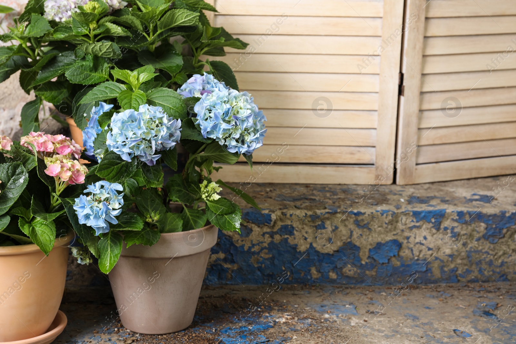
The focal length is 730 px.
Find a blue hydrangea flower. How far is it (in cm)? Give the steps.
Position in the image: (143, 133)
Opposite edges: (107, 138), (180, 129)
Size in pixels = √((180 − 107)² + (138 − 129)²) = 74 px
Real size ≈ 13.1 cm
Depth = focal length × real size ÷ size in pixels = 730 × 13.1 ÷ 74 = 129.2 cm
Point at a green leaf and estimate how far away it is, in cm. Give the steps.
Position in the image: (103, 92)
Opposite edges: (79, 102), (124, 85)
Size in pixels = √((124 − 79)² + (102 − 85)²) = 48 px
Real size ≈ 9.0 cm
Depth = focal length × real size ÷ size in pixels = 730 × 9.0 ÷ 48 = 136.9 cm
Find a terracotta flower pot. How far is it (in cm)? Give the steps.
Position in the image: (161, 280)
Opposite edges: (124, 326), (211, 225)
Size in pixels = √((211 − 124)² + (326 − 225)²) = 133 px
Real size ≈ 26.4 cm
Depth = focal length × real size ÷ size in pixels = 730 × 26.4 ÷ 133 = 144.9 cm
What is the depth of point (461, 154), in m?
1.934
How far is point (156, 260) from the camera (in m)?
1.425
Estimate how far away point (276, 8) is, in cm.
177.4
